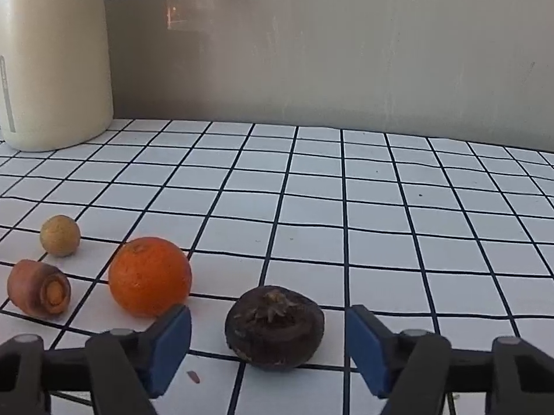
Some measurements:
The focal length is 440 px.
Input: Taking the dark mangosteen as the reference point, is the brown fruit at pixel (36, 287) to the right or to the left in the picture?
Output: left
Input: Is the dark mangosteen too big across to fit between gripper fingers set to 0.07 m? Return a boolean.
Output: false
